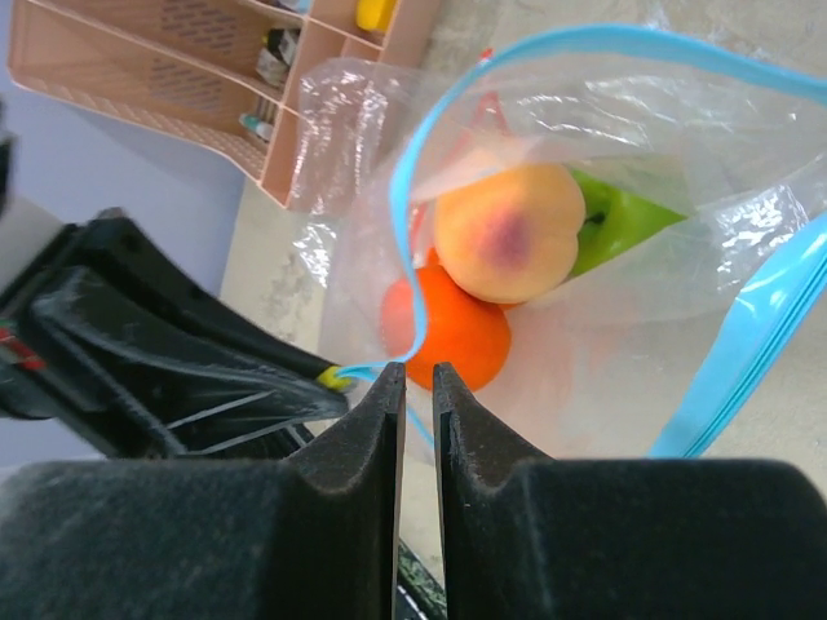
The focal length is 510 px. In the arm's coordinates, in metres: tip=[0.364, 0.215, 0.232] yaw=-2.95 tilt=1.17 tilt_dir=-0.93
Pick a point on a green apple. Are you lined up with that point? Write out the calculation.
Green apple: pixel (622, 218)
Where the gripper would land if lowered straight down: (686, 365)
Offset right in the image ~ -0.007 m
Offset up in the image ~ 0.078 m
Image right, in the arm's axes = (cos(yaw), sin(yaw)) = (cos(-2.95), sin(-2.95)) = (-0.982, -0.190)
Image up, in the arm's axes = (-sin(yaw), cos(yaw)) = (0.190, -0.982)
Move = offset right * image right + offset up * image up = -0.007 * (-0.982, -0.190) + 0.078 * (0.190, -0.982) = (0.022, -0.075) m
Goal = tip + move = (0.364, 0.215) + (0.022, -0.075) = (0.386, 0.140) m
Distance to move = sqrt(0.022**2 + (-0.075)**2) = 0.078 m
Lined up (within 0.02 m)? 0.078 >= 0.02, so no
